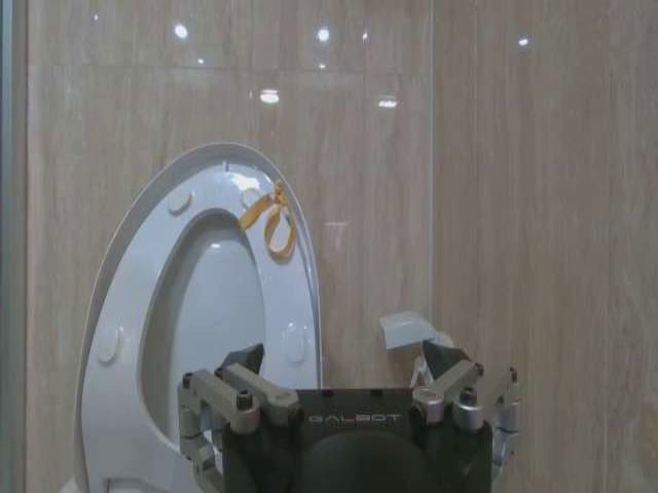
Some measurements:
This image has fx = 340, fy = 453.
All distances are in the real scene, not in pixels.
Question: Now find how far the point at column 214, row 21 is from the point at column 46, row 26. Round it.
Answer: 42cm

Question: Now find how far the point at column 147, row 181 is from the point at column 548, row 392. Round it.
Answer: 89cm

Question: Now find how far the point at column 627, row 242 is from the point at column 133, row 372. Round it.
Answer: 63cm

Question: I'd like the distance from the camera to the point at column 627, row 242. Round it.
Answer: 31cm

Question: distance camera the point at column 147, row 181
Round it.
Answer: 85cm

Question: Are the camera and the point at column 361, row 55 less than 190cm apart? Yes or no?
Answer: Yes

